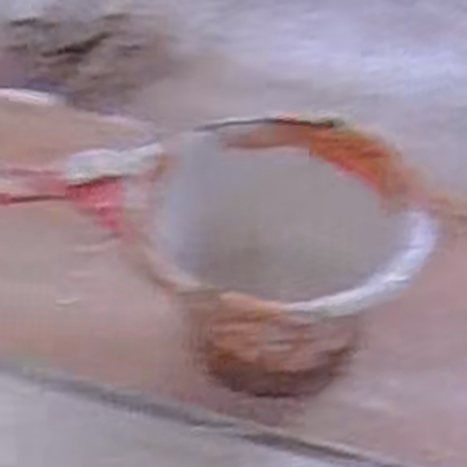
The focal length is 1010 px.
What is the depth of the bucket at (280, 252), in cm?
89.8
